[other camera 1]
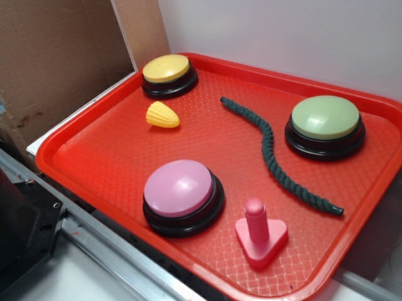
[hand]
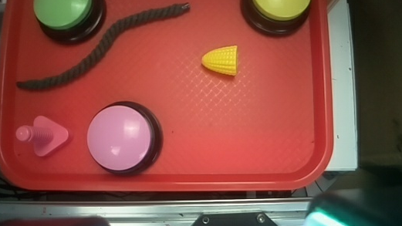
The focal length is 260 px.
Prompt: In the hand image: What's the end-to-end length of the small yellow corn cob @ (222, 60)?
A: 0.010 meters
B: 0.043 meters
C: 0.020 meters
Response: B: 0.043 meters

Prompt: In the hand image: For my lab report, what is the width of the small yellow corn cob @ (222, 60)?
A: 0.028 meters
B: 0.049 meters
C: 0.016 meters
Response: A: 0.028 meters

